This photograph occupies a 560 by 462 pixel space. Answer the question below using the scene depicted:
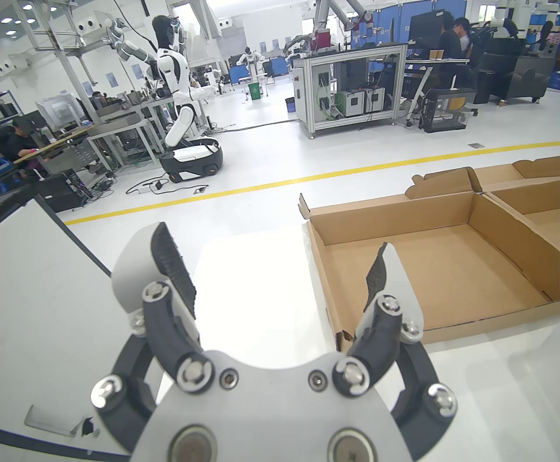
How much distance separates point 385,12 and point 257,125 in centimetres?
228.8

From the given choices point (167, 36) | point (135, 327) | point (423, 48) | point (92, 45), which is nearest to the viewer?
point (135, 327)

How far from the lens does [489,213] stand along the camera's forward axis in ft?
1.112

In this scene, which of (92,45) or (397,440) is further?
(92,45)

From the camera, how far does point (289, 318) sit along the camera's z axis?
322 millimetres

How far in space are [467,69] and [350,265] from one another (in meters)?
3.480

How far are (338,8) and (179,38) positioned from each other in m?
2.202

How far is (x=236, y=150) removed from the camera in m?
2.944

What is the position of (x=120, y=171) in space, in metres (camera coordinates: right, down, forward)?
(-2.434, -1.000, 3.231)

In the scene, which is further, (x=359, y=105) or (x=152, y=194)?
(x=359, y=105)

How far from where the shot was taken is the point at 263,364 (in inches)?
10.86

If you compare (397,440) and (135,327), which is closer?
(397,440)

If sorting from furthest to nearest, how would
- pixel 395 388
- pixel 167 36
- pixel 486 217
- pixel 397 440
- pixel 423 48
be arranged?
pixel 423 48 → pixel 167 36 → pixel 486 217 → pixel 395 388 → pixel 397 440

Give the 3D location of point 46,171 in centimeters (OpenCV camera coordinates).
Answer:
(-289.8, -79.7, 245.9)

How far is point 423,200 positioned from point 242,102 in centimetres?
600.0

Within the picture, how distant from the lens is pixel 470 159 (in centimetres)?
182.8

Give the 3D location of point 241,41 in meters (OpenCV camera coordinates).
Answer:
(-0.799, -4.904, 5.088)

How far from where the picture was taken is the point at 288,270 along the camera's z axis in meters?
0.394

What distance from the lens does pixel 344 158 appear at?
2.238 meters

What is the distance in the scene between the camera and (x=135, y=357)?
0.241ft

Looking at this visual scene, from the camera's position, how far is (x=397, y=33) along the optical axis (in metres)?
2.439

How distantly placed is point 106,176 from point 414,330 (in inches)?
163.44

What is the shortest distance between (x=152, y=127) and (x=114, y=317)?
3.338 metres
